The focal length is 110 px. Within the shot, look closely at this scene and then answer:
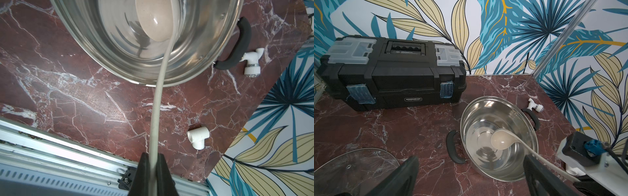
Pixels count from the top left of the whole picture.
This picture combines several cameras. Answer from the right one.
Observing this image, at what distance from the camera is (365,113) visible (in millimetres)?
403

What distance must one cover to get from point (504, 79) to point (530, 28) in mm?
292

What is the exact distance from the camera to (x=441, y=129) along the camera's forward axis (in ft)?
1.420

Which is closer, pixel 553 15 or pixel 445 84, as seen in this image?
pixel 445 84

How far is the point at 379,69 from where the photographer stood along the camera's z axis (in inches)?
12.42

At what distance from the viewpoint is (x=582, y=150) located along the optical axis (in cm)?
14.4

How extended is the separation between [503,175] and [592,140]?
0.807ft

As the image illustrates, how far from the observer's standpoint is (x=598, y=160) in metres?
0.136

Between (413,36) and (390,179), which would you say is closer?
(390,179)

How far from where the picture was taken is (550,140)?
1.703ft

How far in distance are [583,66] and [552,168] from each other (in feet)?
2.082

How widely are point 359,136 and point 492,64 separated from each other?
2.234ft

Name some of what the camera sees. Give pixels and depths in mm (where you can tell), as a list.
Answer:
- round steel pot [530,125]: 394 mm
- black toolbox [390,74]: 322 mm
- cream spoon [500,140]: 373 mm
- glass lid [356,163]

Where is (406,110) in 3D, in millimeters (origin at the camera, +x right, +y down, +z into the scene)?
(-260, 48, 446)

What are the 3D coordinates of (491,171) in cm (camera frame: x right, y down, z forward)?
(7.2, 23.9, 37.9)

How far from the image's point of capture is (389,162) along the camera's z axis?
0.335 meters

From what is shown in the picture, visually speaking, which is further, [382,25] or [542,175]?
[382,25]

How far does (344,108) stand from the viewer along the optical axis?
1.307 ft
